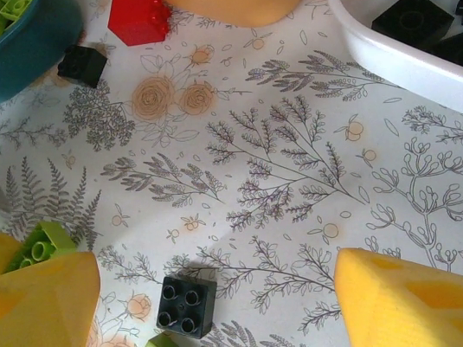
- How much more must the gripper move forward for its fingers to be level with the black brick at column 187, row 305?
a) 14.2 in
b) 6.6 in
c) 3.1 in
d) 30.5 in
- c
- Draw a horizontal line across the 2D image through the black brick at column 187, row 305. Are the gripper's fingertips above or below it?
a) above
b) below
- a
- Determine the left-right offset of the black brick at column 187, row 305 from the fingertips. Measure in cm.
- left: 1.7 cm
